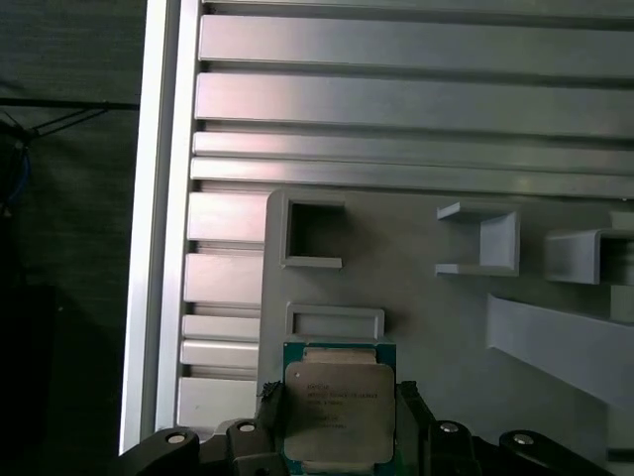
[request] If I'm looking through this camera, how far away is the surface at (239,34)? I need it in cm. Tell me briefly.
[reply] Somewhere near 26.0 centimetres.
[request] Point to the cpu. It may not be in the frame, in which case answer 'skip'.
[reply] (337,421)
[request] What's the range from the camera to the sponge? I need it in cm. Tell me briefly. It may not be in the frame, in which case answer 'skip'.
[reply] skip
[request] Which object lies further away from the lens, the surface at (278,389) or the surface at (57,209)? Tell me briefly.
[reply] The surface at (57,209) is further.
